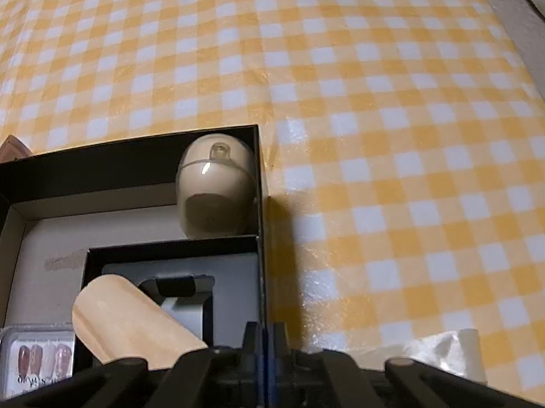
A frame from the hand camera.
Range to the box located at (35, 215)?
roughly 30.0 centimetres
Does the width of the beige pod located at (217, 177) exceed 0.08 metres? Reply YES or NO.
NO
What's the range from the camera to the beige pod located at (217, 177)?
roughly 24.5 centimetres
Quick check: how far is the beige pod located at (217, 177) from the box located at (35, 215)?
roughly 16.7 centimetres
